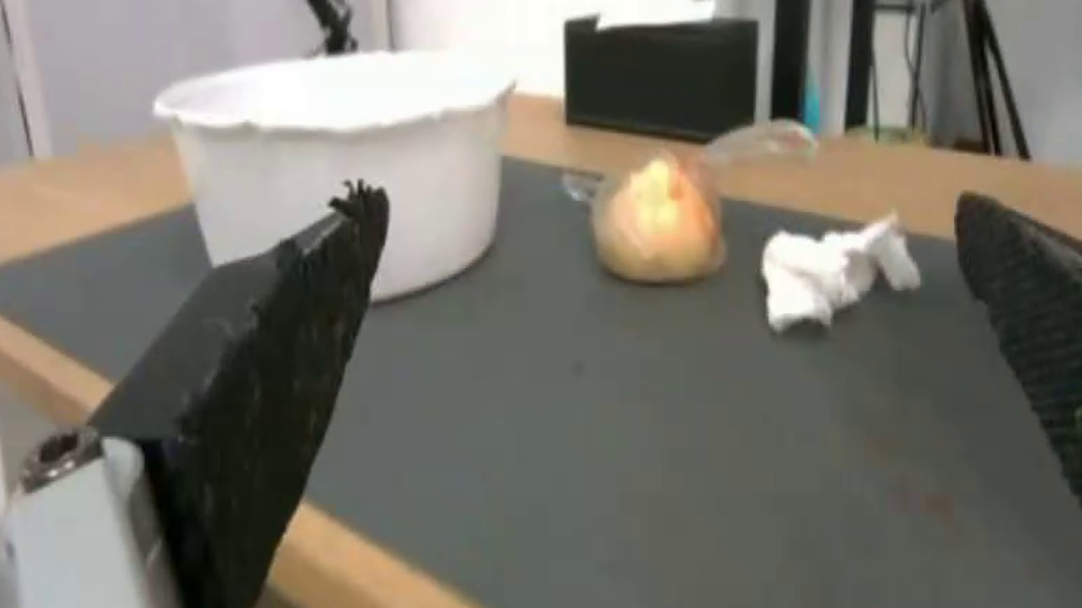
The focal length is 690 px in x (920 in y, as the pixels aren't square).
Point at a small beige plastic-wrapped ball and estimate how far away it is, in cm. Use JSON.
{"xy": [656, 216], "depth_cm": 43.4}
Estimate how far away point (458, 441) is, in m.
0.31
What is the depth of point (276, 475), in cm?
8.8
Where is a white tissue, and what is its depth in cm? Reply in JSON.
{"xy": [815, 277], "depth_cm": 40.6}
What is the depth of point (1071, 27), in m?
2.47
